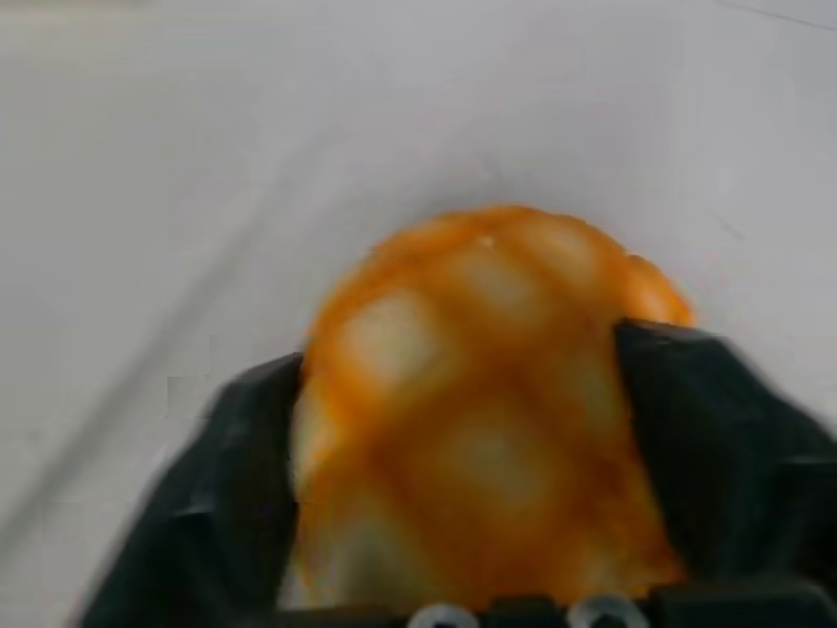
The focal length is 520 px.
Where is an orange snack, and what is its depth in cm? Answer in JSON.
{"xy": [468, 471], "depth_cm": 7.3}
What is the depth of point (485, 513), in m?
0.071
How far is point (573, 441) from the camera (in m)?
0.077
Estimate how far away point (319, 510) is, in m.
0.076
